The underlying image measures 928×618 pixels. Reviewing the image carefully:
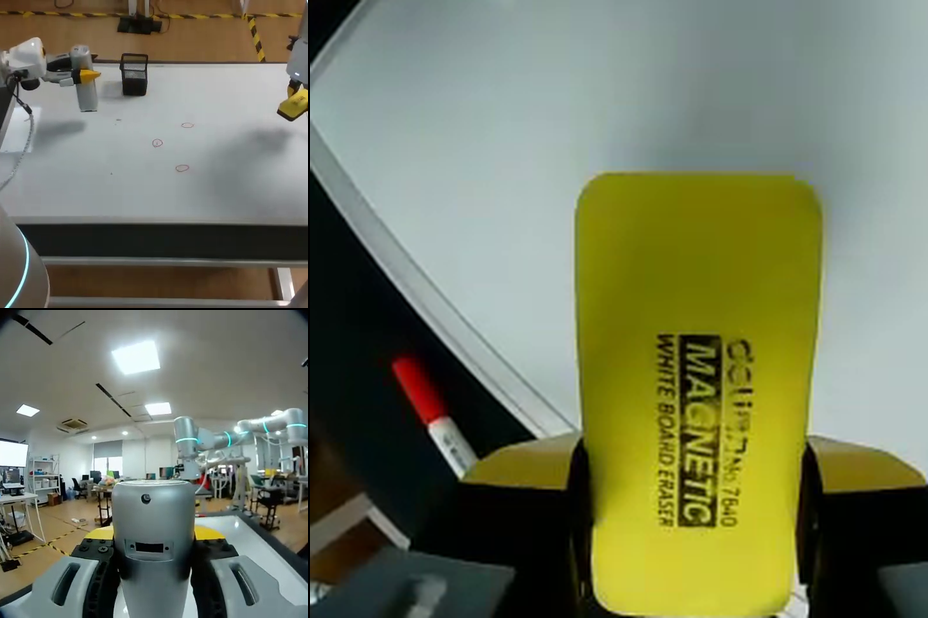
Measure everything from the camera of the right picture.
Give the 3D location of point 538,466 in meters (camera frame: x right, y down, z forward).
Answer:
(-0.018, 0.034, 0.102)

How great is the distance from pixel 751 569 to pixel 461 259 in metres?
0.192

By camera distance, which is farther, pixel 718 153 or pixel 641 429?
pixel 718 153

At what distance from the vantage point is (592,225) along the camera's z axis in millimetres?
97

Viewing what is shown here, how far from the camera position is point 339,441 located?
26.9cm

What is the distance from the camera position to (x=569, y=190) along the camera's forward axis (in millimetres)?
223

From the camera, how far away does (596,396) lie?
0.101 meters

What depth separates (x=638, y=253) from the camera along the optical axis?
0.314 ft

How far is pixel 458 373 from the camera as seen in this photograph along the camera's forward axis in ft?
0.805

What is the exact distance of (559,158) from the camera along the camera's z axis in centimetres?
22.2

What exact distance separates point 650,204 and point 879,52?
181mm

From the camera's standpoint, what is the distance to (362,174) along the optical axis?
0.244 metres

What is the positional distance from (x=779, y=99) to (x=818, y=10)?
54 millimetres

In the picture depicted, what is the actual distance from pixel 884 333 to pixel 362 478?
0.306 meters

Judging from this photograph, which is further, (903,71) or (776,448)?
(903,71)

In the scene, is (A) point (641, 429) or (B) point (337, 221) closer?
(A) point (641, 429)

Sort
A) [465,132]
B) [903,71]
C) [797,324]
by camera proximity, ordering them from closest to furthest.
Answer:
[797,324], [903,71], [465,132]

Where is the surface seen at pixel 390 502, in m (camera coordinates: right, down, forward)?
(-0.142, 0.122, 0.266)

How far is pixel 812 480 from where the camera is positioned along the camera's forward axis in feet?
0.320

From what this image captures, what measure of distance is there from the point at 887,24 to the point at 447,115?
0.755ft

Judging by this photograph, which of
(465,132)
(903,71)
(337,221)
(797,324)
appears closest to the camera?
(797,324)

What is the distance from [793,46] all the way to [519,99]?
136 mm

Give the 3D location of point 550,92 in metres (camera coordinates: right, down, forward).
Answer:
(-0.036, -0.102, 0.220)
